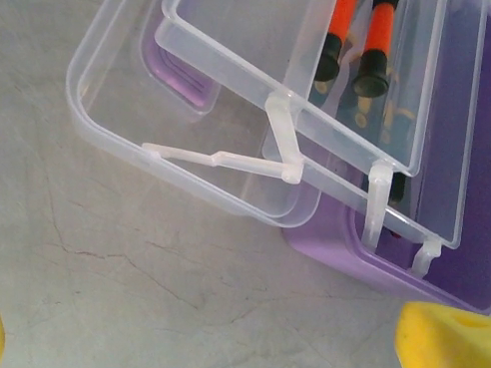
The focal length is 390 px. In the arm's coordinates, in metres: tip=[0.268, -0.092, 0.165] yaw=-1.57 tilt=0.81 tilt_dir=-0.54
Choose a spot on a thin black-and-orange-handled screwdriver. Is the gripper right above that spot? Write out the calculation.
Thin black-and-orange-handled screwdriver: at (371, 83)
Where the gripper would land: (73, 290)
Error right in the picture ≈ 0.103 m
Error up in the picture ≈ 0.094 m
Picture right, in the arm's axes = (cos(yaw), sin(yaw)) = (cos(-1.57), sin(-1.57)) = (0.001, -1.000)
Picture up, in the arm's axes = (-sin(yaw), cos(yaw)) = (1.000, 0.001)
Move = error right × picture right + error up × picture up = 0.103 × (0.001, -1.000) + 0.094 × (1.000, 0.001) = (0.094, -0.103) m
Target = tip + move = (0.268, -0.092) + (0.094, -0.103) = (0.362, -0.195) m
Distance to move = √(0.094² + (-0.103)²) = 0.139 m
Lined up (within 0.02 m)? 0.139 ≥ 0.02, so no
